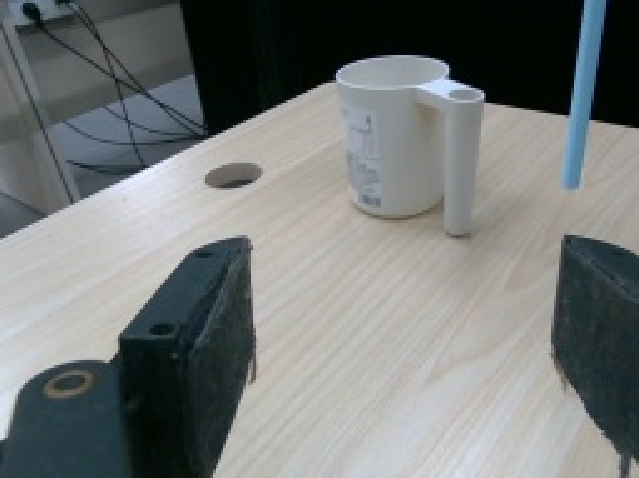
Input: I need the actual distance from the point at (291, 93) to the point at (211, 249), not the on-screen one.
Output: 136.1 centimetres.
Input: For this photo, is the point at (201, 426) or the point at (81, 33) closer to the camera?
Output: The point at (201, 426).
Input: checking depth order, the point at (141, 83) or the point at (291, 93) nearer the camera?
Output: The point at (291, 93).
